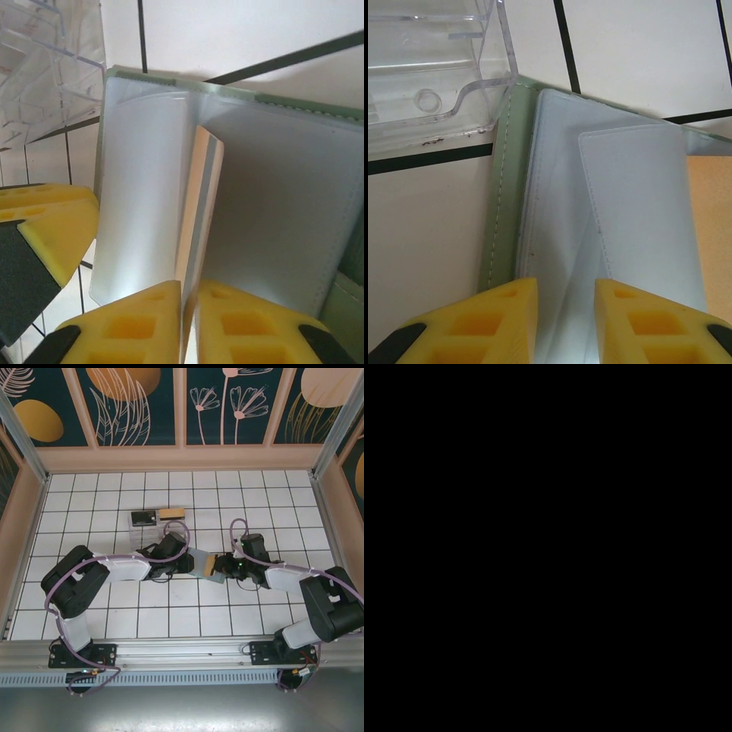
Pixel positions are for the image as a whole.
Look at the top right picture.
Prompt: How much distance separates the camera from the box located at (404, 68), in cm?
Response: 9.1

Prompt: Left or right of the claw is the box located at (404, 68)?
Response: left

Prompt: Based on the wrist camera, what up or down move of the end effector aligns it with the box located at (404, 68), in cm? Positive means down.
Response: -6.3

